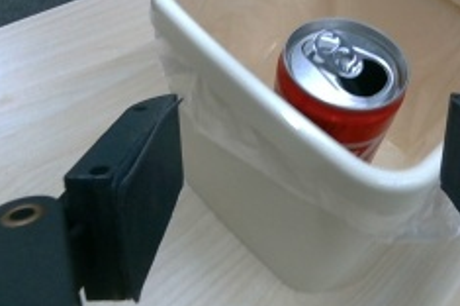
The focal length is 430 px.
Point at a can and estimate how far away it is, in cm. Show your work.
Location: (341, 69)
Edges: (285, 47), (397, 109)
Apparent size = sqrt((397 - 285)**2 + (109 - 47)**2) = 128 px
Actual size ~ 5.3 cm
Depth = focal length * actual size / apparent size = 430 * 5.3 / 128 = 17.8 cm
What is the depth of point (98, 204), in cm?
6.7
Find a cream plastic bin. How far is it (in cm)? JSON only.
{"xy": [314, 206], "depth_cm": 18.4}
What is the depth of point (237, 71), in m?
0.170
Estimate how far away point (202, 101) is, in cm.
19.2
